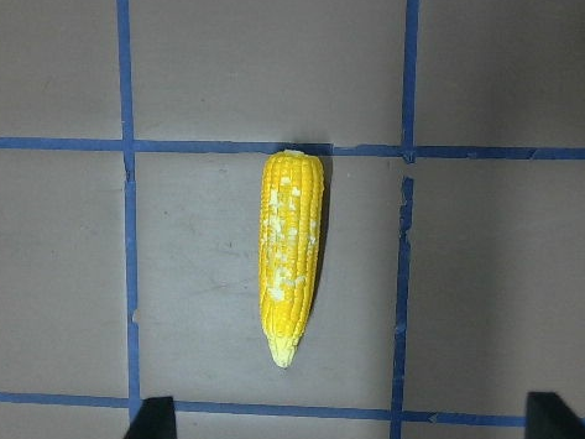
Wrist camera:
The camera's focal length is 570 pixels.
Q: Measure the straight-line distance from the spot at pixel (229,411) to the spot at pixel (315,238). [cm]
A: Approx. 19.5cm.
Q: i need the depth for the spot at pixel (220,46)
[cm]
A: Approx. 47.4cm.
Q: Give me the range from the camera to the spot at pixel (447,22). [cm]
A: Approx. 45.6cm.
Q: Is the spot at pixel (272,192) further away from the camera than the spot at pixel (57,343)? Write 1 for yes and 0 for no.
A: 0
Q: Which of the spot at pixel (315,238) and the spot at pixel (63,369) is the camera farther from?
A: The spot at pixel (63,369).
